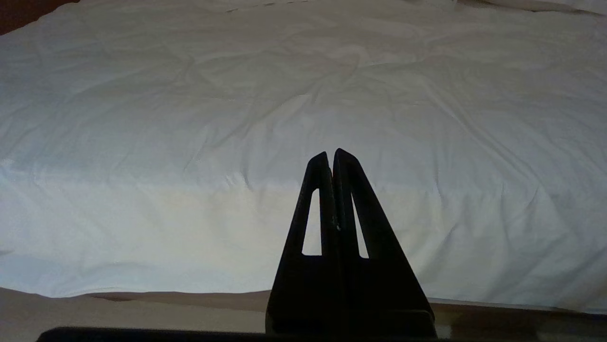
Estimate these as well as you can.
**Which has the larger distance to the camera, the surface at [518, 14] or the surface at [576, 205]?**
I think the surface at [518, 14].

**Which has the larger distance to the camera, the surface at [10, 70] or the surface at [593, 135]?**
I think the surface at [10, 70].

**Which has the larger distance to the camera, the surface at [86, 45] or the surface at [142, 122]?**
I think the surface at [86, 45].

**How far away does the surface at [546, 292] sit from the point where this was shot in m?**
Depth: 0.446m.

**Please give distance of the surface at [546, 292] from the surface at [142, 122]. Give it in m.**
I'd say 0.634m.

